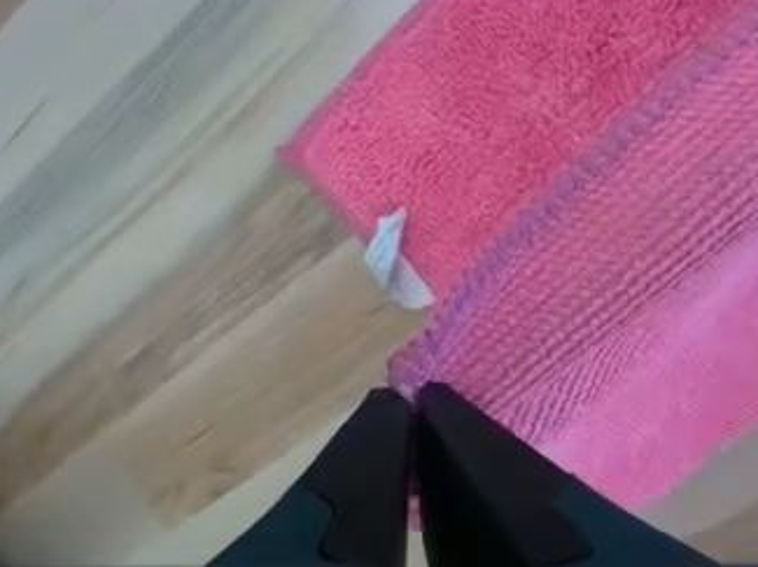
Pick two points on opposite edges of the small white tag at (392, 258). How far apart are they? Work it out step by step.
Physical size: about 2.9 cm
Opposite edges: (380, 219), (408, 308)
Size in the image = sqrt((408 - 380)^2 + (308 - 219)^2) = 93 px
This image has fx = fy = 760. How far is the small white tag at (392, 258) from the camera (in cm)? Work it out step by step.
Distance from the camera = focal length * physical size / size in the image = 760 * 2.9 / 93 = 23.7 cm
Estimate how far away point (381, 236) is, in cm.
23.2
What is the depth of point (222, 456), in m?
0.26
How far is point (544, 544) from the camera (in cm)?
6.2
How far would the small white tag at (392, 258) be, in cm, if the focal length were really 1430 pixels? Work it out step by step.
Distance from the camera = focal length * physical size / size in the image = 1430 * 2.9 / 93 = 44.6 cm
